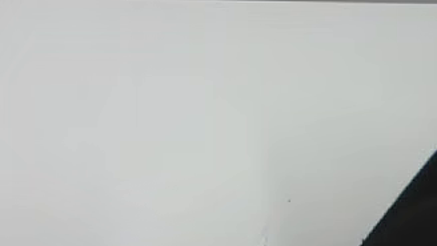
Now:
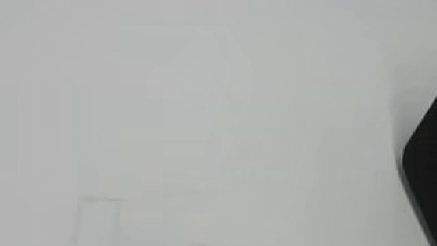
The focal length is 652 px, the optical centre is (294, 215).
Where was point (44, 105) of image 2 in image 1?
out of view
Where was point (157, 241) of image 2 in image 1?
out of view
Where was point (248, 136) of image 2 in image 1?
out of view
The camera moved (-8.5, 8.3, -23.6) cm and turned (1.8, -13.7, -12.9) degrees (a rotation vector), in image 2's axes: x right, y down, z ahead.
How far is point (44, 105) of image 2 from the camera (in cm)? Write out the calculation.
In image 1: out of view, so can't triangulate
Estimated depth ≈ 52.0 cm
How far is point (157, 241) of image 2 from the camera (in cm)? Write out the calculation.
In image 1: out of view, so can't triangulate
Estimated depth ≈ 44.5 cm
